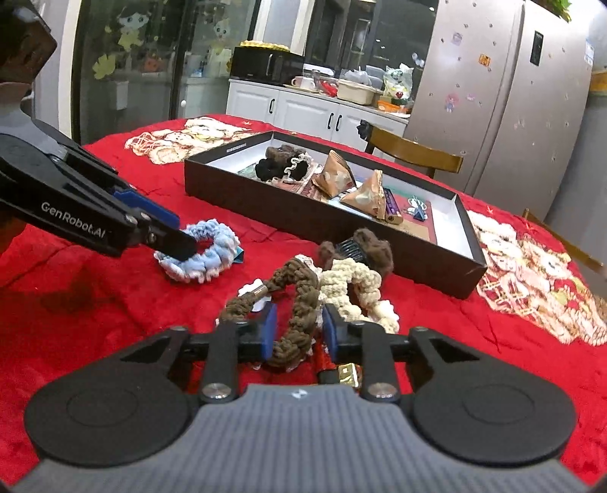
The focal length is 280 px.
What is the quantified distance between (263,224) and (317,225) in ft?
0.181

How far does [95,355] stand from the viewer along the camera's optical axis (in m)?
0.121

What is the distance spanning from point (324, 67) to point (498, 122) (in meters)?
1.470

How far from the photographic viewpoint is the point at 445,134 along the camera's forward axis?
3.905 ft

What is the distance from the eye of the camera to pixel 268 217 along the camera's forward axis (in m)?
0.271

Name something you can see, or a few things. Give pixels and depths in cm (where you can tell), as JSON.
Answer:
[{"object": "brown braided scrunchie", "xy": [299, 300], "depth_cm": 14.8}, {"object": "cream scrunchie", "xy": [353, 280]}, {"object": "light blue scrunchie", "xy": [212, 261], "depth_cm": 18.7}, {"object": "dark brown furry clip", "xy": [364, 246], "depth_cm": 21.2}, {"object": "black box", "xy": [303, 215], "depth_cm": 25.6}]

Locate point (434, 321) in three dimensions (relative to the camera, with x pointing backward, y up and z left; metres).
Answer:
(-0.202, -0.064, -0.107)

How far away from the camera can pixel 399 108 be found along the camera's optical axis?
1.618 meters

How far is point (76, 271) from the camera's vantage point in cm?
16.7

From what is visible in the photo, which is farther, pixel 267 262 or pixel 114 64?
pixel 114 64

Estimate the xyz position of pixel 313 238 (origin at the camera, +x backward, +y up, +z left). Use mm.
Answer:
(-263, 3, -11)

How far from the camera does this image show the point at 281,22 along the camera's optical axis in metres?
1.864

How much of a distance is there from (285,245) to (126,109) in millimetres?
1735

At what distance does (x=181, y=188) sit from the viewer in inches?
12.13

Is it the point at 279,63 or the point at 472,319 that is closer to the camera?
the point at 472,319

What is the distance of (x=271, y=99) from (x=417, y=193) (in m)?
1.741

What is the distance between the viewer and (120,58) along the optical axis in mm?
1104

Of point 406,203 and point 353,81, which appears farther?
point 353,81
